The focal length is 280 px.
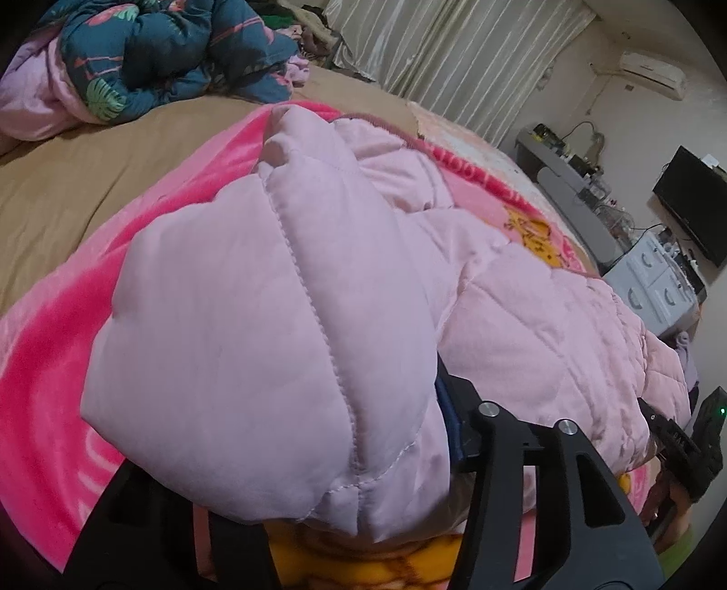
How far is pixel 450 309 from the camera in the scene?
0.14 meters

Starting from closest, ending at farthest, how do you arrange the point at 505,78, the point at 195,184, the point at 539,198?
the point at 195,184 → the point at 539,198 → the point at 505,78

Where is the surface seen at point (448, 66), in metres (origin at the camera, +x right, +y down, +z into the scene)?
(0.778, -2.040, 1.875)

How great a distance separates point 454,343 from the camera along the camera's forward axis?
130 mm

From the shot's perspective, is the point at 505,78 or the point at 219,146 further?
the point at 505,78

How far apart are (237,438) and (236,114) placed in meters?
0.62

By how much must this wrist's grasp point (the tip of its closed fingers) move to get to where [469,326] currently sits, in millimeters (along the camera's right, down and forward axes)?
(54, -16, 4)

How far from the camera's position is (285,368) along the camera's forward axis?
5.3cm

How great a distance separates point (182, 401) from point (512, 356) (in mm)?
141

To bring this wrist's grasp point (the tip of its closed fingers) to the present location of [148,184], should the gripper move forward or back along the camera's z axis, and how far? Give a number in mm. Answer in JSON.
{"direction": "forward", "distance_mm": 128}

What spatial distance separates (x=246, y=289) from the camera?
0.180 ft

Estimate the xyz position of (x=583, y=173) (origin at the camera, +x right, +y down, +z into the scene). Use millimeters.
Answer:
(1934, -1020, 1736)

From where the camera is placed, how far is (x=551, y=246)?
0.60 metres

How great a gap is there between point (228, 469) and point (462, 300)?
13.5 centimetres

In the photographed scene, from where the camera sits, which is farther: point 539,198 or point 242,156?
point 539,198

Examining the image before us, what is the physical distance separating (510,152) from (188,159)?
3.14 metres

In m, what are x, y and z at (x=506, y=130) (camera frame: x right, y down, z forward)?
(1.466, -1.616, 2.253)

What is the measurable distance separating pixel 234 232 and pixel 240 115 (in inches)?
22.93

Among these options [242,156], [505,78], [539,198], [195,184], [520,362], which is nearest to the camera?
[520,362]

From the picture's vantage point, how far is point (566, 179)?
67.49 inches

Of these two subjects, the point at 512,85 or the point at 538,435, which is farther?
the point at 512,85

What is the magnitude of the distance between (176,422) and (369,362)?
44 mm

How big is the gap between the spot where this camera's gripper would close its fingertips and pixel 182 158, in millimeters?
390

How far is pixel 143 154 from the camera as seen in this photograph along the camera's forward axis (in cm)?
29.1

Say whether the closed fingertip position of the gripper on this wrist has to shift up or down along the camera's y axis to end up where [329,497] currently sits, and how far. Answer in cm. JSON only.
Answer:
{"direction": "down", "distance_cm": 1.7}

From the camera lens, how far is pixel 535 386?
120 mm

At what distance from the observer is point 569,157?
74.92 inches
